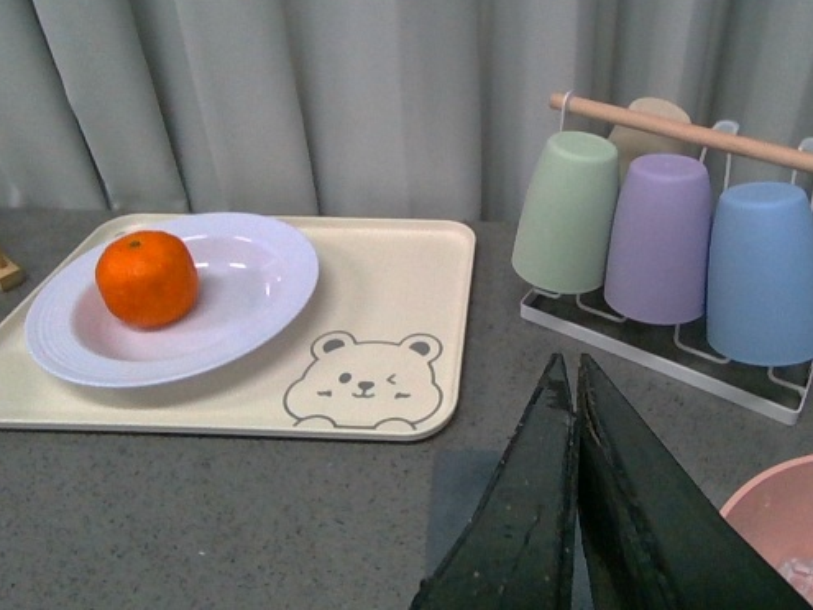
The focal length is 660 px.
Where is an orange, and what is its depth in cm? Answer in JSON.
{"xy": [146, 280], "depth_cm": 51.5}
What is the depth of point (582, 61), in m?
0.618
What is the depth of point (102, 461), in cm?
43.7
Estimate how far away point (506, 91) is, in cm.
65.3
